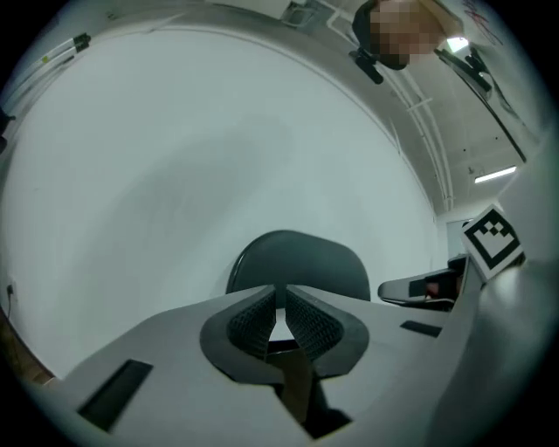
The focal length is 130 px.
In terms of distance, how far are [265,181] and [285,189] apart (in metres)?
0.060

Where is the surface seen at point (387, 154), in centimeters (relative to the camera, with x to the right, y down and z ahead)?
(86.4, -54.8, 81.7)

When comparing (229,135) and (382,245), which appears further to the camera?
(382,245)

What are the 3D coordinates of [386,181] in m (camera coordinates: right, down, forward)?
(0.692, -0.272, 0.699)

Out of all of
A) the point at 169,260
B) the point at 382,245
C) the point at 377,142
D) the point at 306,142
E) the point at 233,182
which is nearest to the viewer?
the point at 169,260

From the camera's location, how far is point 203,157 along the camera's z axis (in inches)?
10.64

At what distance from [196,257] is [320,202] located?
1.205 ft

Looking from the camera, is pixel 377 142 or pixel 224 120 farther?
pixel 377 142

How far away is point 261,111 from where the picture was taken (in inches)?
14.10

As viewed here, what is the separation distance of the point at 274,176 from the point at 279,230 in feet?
0.476

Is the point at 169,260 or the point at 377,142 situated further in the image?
the point at 377,142

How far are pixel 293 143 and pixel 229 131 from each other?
0.201m

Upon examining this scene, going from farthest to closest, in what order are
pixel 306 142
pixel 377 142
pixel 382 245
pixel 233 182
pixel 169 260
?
pixel 377 142, pixel 382 245, pixel 306 142, pixel 233 182, pixel 169 260

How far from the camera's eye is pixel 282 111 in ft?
1.301

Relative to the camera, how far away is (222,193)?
0.283m

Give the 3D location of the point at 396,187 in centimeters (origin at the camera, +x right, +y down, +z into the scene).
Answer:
(86.8, -26.7, 78.1)

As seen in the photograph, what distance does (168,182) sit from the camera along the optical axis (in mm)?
231

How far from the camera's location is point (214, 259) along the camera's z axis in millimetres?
259

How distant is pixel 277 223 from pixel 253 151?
207 millimetres

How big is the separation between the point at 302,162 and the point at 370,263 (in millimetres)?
503

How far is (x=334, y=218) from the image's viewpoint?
16.67 inches

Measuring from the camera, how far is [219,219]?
0.898 ft

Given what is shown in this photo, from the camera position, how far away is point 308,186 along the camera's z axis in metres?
0.394
